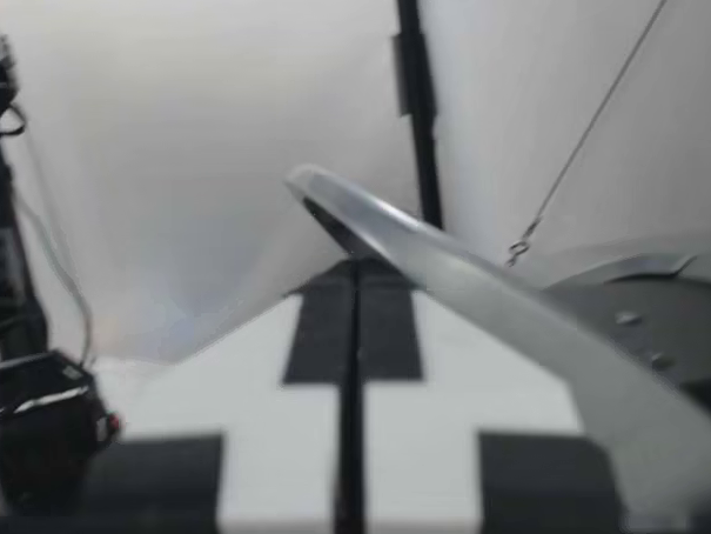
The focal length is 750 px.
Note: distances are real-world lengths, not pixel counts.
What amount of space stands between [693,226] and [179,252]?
0.640 metres

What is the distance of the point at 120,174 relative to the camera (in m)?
0.922

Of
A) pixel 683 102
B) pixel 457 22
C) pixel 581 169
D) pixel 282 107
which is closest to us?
pixel 683 102

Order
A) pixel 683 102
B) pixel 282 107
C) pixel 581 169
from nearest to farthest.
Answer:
pixel 683 102, pixel 581 169, pixel 282 107

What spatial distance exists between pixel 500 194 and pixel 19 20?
0.608 metres

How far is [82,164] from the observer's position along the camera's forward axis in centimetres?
93.2

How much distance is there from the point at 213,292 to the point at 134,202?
0.148 m

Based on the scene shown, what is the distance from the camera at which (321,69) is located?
831 mm

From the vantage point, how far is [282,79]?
0.843m

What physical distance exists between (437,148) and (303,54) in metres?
0.187

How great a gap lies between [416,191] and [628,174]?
0.351 m

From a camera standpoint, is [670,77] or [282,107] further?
[282,107]

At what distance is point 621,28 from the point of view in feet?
1.601

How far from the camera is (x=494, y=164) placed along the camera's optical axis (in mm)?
682

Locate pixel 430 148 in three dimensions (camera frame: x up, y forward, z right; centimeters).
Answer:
(12.4, 79.2, 7.9)

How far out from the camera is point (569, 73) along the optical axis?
1.800 ft

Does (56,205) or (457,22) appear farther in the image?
(56,205)

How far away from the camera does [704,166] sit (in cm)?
44.8

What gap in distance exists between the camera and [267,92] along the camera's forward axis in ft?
2.791

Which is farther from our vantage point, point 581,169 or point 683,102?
point 581,169

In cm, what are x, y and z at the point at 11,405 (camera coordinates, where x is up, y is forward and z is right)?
(-10.8, 57.8, -26.8)

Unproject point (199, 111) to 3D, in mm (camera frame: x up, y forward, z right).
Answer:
(181, 872, -181)

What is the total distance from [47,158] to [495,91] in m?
0.591
